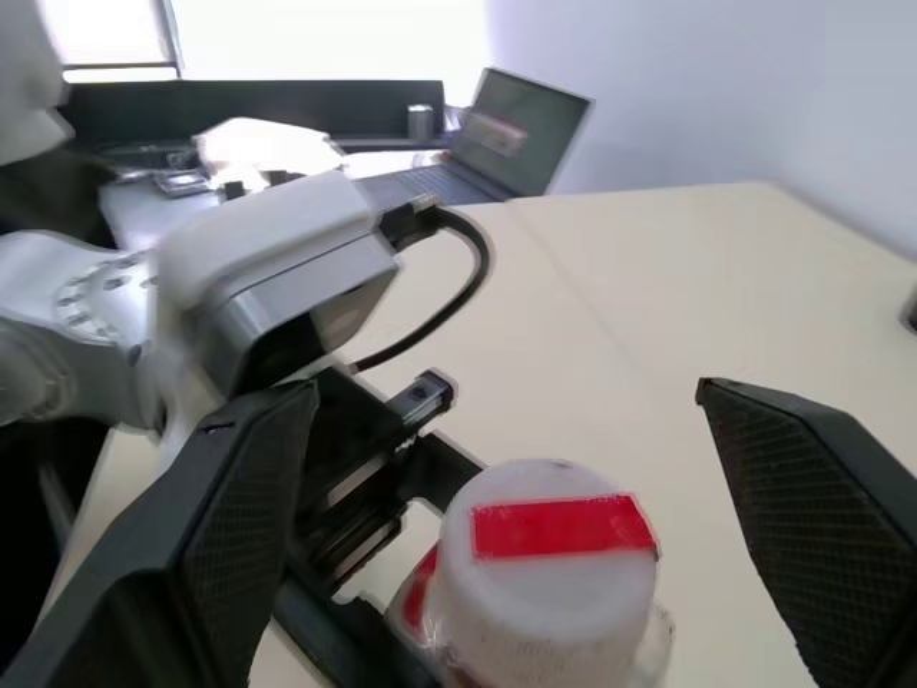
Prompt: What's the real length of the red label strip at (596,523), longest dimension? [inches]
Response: 1.3in, roughly.

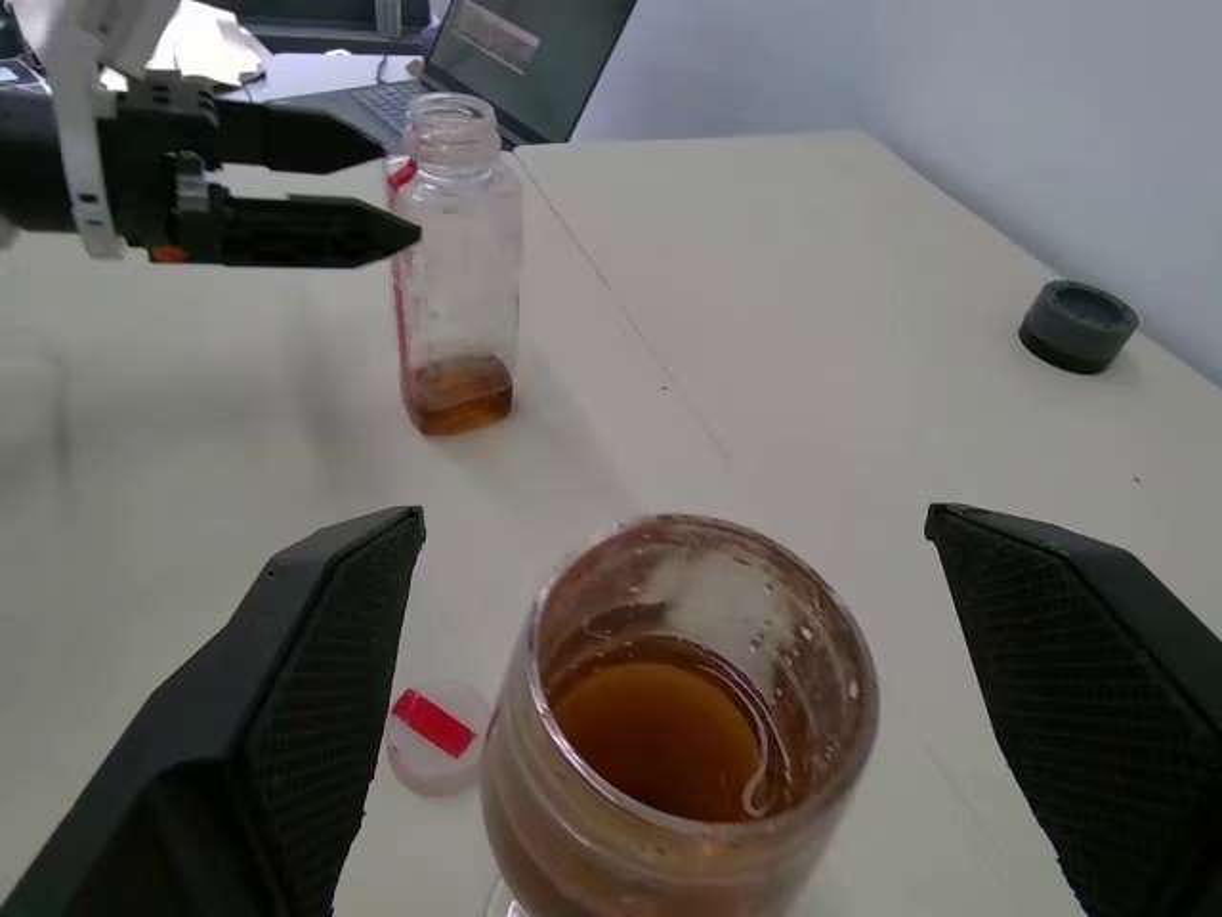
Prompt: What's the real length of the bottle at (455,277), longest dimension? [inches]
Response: 6.4in, roughly.

